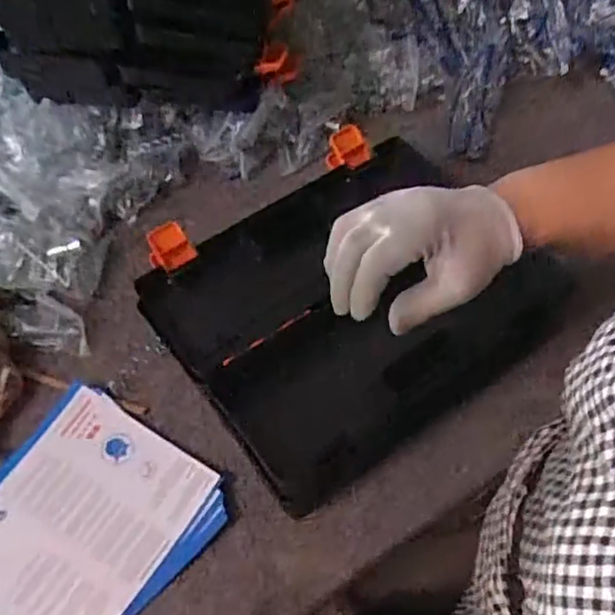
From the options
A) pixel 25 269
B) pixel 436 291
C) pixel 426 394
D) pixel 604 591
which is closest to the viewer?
pixel 604 591

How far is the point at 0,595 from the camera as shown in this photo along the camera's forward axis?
573 millimetres

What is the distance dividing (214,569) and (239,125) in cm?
51.5

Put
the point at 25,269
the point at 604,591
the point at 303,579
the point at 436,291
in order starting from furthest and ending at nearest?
the point at 25,269
the point at 303,579
the point at 436,291
the point at 604,591

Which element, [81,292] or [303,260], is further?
[81,292]

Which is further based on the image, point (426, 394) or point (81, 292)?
point (81, 292)

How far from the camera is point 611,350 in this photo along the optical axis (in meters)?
0.294

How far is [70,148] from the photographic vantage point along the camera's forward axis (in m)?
0.816

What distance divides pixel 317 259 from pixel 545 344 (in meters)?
0.247

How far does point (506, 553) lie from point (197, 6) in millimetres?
592

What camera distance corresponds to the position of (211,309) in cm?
63.3

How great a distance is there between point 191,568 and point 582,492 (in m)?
0.394

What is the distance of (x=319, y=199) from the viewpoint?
695mm

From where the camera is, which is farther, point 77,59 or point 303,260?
point 77,59

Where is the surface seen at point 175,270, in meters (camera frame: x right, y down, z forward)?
(-0.135, -0.036, 0.675)

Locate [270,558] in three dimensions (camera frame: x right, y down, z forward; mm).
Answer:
(-34, 231, 571)

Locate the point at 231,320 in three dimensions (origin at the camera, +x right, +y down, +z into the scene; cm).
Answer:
(-7.3, 1.5, 63.2)

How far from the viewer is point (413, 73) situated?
2.757 feet

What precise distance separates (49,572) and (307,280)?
1.198 ft

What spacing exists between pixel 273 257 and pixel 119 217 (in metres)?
0.242

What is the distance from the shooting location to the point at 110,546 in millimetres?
592

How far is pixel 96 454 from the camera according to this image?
2.093 ft

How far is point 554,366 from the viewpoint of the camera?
628 millimetres
